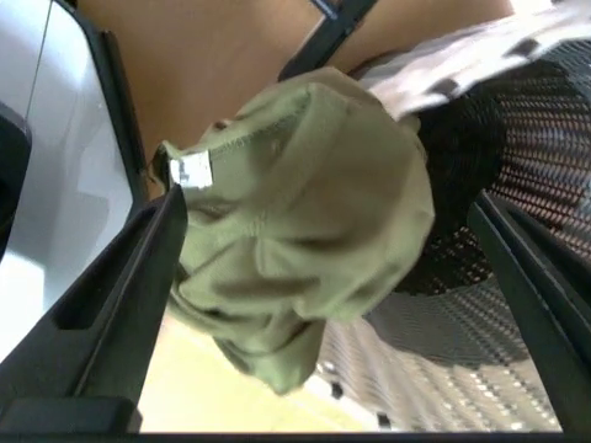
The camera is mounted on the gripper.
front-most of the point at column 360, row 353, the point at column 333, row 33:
The point at column 360, row 353.
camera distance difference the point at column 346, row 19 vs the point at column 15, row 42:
0.236 m.
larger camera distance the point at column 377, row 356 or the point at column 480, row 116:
The point at column 480, row 116.
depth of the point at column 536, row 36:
0.169 m.
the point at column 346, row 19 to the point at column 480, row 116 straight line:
0.261 m.
